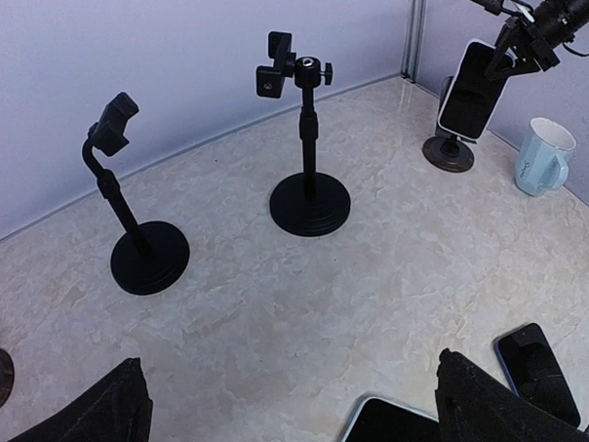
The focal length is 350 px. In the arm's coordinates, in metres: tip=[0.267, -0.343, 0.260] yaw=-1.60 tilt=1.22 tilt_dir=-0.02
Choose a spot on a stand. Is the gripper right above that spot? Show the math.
Stand: at (151, 254)
Spot straight below the gripper: below the picture
Offset right in the picture ≈ -0.187 m
Offset up in the picture ≈ 0.225 m
Picture right, in the arm's axes = (cos(yaw), sin(yaw)) = (cos(-1.60), sin(-1.60)) = (-0.029, -1.000)
Picture up, in the arm's axes = (-sin(yaw), cos(yaw)) = (1.000, -0.029)
Move = offset right · picture right + offset up · picture up = -0.187 · (-0.029, -1.000) + 0.225 · (1.000, -0.029) = (0.230, 0.180) m
Target = tip + move = (0.267, -0.343) + (0.230, 0.180) = (0.497, -0.163) m
Distance to move = √(0.230² + 0.180²) = 0.292 m
Lined up (within 0.02 m)? 0.292 ≥ 0.02, so no
